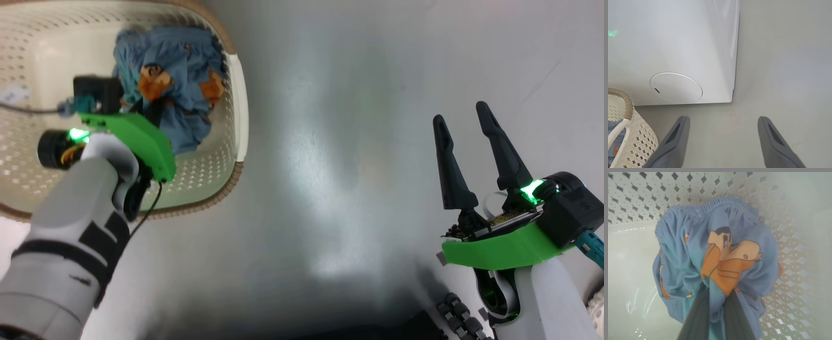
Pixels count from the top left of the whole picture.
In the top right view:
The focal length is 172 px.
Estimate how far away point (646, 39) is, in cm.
24.5
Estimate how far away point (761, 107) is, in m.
0.367
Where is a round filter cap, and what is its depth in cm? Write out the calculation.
Position in the image: (676, 87)
Edge pixels: (650, 79), (701, 96)
Apparent size = √((701 - 650)² + (96 - 79)²) = 54 px
True size ≈ 10.6 cm
Distance from the camera = focal length · true size / apparent size = 172 · 10.6 / 54 = 33.8 cm
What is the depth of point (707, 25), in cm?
21.8
